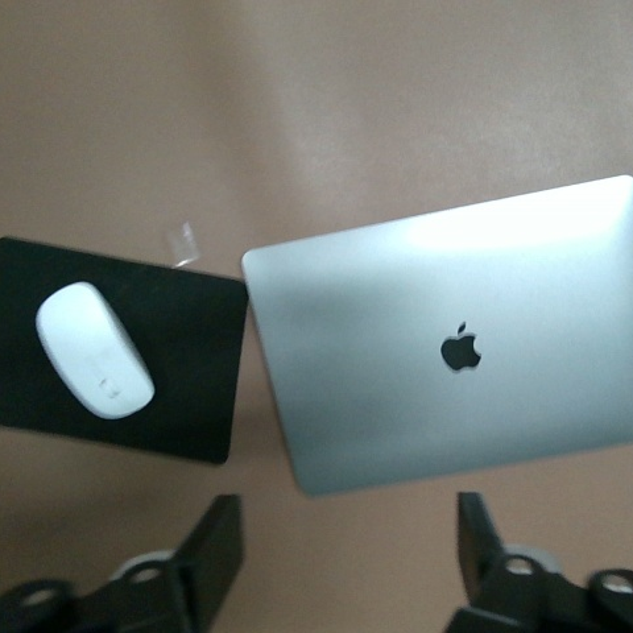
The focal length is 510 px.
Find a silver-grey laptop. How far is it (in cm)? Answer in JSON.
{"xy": [471, 336], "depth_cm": 40.2}
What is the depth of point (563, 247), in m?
0.39
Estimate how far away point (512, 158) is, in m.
0.38
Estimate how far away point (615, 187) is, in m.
0.38
